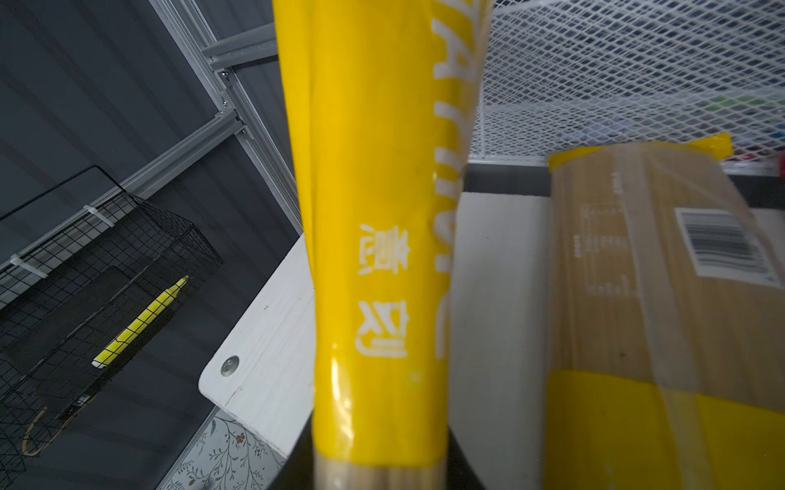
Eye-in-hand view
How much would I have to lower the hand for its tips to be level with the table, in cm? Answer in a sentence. I'd estimate 5.3 cm.
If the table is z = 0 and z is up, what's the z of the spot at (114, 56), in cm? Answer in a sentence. Its height is 14.8 cm.
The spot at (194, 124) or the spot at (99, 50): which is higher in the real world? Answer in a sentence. The spot at (99, 50) is higher.
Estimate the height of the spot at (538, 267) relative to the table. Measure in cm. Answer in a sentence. It's 0.0 cm up.
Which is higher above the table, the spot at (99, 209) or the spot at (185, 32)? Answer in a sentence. It's the spot at (185, 32).
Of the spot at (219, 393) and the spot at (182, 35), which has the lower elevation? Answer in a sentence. It's the spot at (219, 393).
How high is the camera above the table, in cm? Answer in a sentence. It's 15.2 cm up.
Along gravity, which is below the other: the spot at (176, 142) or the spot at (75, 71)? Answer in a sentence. The spot at (176, 142) is lower.
